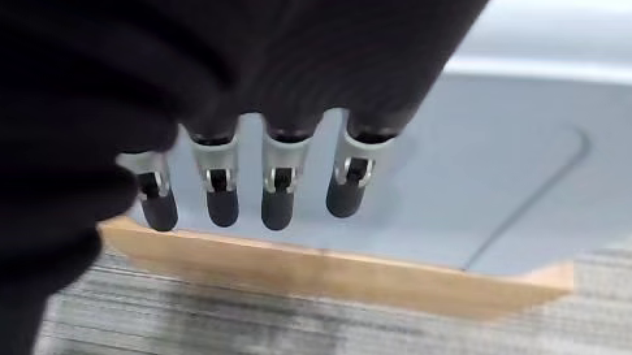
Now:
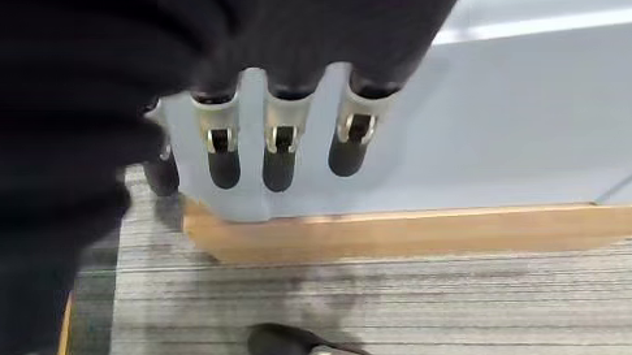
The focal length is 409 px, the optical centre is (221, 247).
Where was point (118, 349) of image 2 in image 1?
hidden
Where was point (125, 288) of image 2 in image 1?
hidden
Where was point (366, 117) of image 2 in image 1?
on the gripper
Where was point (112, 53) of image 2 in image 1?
on the gripper
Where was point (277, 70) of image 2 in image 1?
on the gripper
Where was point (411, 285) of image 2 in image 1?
[316, 325]
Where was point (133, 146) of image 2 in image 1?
on the gripper
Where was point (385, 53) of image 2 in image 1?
on the gripper
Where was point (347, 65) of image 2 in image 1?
on the gripper
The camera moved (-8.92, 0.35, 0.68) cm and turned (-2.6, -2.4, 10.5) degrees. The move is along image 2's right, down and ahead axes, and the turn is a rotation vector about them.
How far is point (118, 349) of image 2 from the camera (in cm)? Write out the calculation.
Match in image 1: hidden, so can't triangulate
Depth by eye: about 65.7 cm
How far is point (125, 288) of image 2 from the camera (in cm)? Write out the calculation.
Match in image 1: hidden, so can't triangulate
Depth by eye: about 67.8 cm
